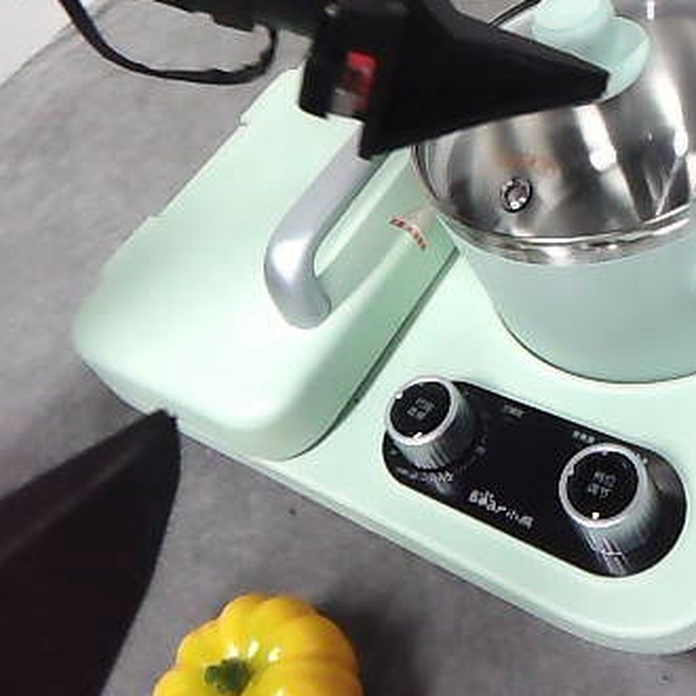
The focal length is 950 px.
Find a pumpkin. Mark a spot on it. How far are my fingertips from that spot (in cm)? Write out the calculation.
Where the fingertips would meet: at (494, 438), depth ≈ 12.3 cm
Pumpkin: at (260, 661), depth ≈ 36.8 cm
Forward = object depth - fingertip depth = 36.8 - 12.3 = 24.5 cm
Right of the fingertips ≈ -8.8 cm
Down from the fingertips ≈ 14.4 cm
Total distance = √(forward² + right² + down²) = √(24.5² + (-8.8)² + 14.4²) = 29.7 cm
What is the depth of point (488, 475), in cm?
37.8
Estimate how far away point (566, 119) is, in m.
0.364
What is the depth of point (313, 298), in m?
0.418
